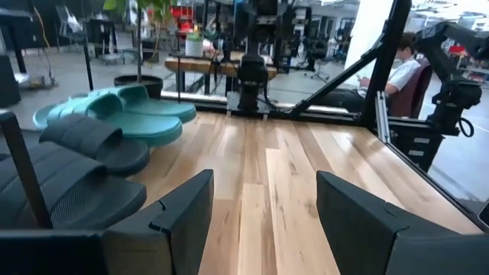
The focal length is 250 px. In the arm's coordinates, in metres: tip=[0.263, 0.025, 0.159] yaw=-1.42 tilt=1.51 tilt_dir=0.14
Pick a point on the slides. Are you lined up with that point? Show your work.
Slides: at (114, 127)
Spot straight below the gripper: below the image
Error right in the image ~ -0.203 m
Error up in the image ~ 0.256 m
Image right, in the arm's axes = (cos(yaw), sin(yaw)) = (cos(-1.42), sin(-1.42)) = (0.150, -0.989)
Image up, in the arm's axes = (-sin(yaw), cos(yaw)) = (0.989, 0.150)
Move = error right * image right + error up * image up = -0.203 * (0.150, -0.989) + 0.256 * (0.989, 0.150) = (0.223, 0.239) m
New position = tip + move = (0.263, 0.025) + (0.223, 0.239) = (0.486, 0.264) m
Distance to move = sqrt(0.223**2 + 0.239**2) = 0.327 m
Lined up (within 0.02 m)? 0.327 >= 0.02, so no
